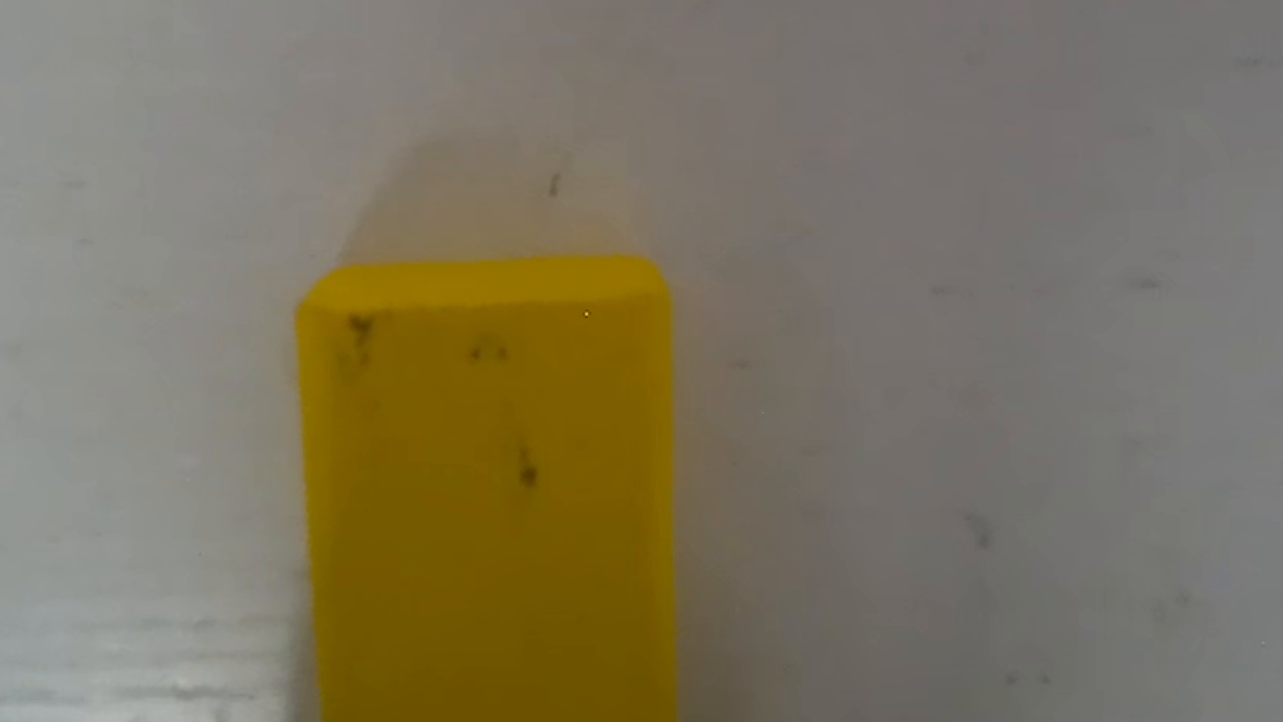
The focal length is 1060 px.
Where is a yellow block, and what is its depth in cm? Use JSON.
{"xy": [488, 376], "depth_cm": 8.4}
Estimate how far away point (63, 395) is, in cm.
9.6
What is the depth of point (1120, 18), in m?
0.091
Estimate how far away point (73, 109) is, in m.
0.091
